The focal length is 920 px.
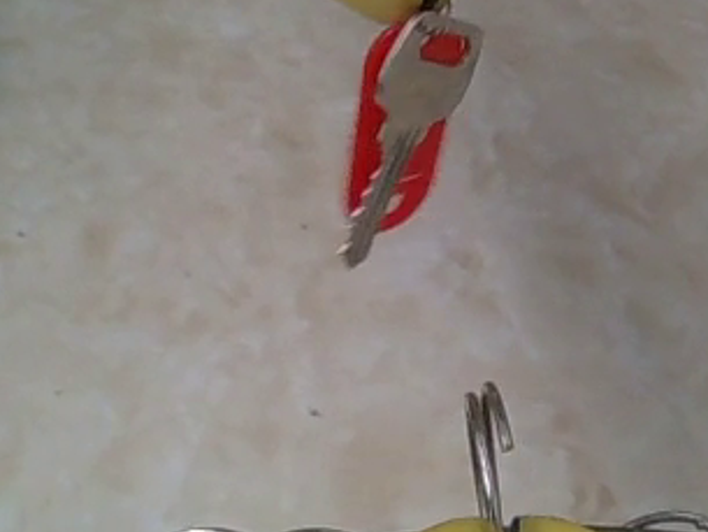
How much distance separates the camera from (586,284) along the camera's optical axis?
1.410ft

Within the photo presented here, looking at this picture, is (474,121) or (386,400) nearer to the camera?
(386,400)

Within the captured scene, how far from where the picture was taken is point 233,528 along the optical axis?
33.7 cm

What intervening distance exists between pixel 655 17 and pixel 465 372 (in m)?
0.344

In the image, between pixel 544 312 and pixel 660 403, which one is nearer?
pixel 660 403

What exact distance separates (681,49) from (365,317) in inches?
12.52

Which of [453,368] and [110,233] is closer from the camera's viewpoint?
[453,368]

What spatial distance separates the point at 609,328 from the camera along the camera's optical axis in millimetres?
411

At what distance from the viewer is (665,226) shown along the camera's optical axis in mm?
461

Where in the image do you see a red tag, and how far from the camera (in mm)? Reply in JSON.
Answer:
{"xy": [370, 142], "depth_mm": 172}

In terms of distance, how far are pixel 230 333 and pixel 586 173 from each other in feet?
0.696

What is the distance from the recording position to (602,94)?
537 millimetres

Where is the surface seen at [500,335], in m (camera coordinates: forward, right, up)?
(0.405, 0.066, -0.031)

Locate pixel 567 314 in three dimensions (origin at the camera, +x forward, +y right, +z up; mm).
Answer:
(416, 99, -23)

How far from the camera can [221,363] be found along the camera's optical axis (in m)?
0.385

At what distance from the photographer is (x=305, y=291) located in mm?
414

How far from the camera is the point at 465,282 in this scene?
42.5 centimetres

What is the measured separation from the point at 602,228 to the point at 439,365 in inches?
4.98
